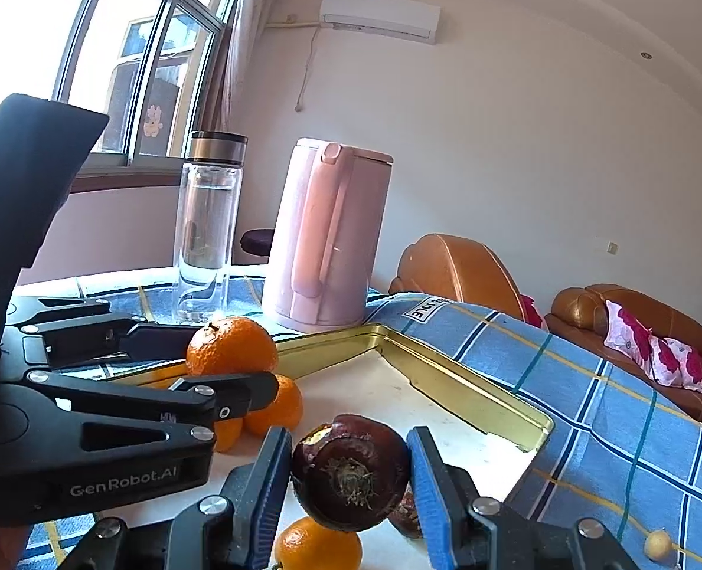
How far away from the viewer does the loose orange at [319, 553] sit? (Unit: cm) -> The loose orange at [319, 553] sits about 11.9 cm away.
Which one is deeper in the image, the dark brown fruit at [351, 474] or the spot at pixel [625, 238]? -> The spot at pixel [625, 238].
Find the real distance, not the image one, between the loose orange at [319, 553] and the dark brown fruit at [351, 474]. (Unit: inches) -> I'd say 2.3 in.
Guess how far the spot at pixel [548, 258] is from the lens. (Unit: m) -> Close to 2.385 m.
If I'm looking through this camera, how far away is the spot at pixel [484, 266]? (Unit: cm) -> Estimated at 132.2 cm.
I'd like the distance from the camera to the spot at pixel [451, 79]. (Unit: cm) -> Looks like 215.7 cm.
